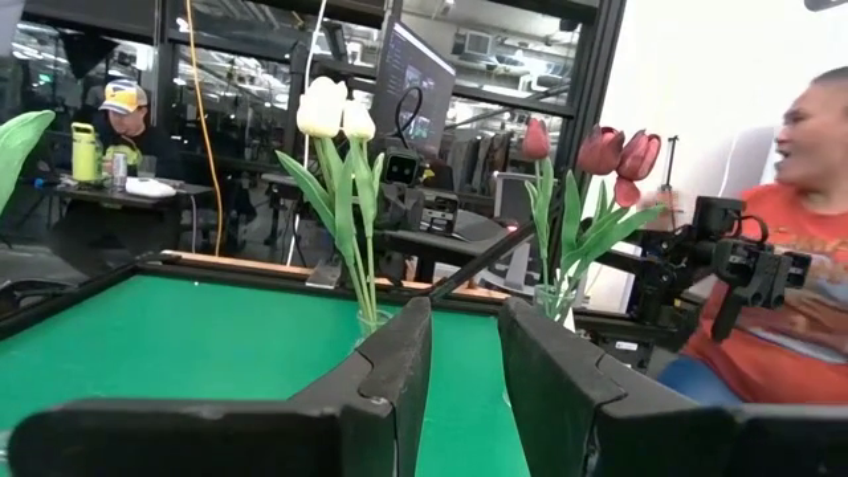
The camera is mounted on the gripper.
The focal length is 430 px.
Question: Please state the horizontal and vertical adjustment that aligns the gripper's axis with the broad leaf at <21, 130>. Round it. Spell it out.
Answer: Left twenty centimetres; up four centimetres.

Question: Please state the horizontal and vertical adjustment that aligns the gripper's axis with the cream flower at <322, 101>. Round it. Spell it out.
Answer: Left nine centimetres; up five centimetres.

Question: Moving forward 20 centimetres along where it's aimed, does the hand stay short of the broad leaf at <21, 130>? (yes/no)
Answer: No.

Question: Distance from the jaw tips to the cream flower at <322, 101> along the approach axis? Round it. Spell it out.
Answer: Twenty-four centimetres.

